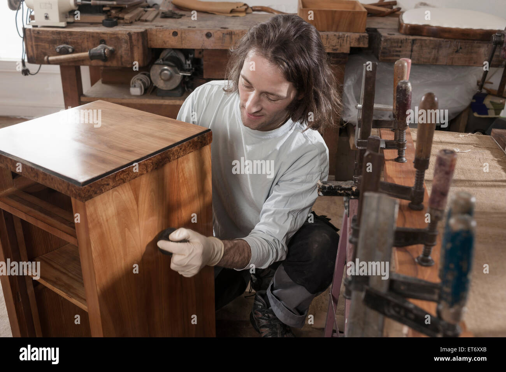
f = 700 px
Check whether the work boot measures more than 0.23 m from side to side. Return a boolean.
false
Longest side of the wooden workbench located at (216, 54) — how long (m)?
I make the wooden workbench located at (216, 54) about 2.17 m.
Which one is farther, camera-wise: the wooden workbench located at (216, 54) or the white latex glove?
The wooden workbench.
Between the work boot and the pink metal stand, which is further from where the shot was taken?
The work boot is further away.
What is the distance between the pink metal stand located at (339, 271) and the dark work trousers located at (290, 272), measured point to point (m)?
roughly 0.31 m
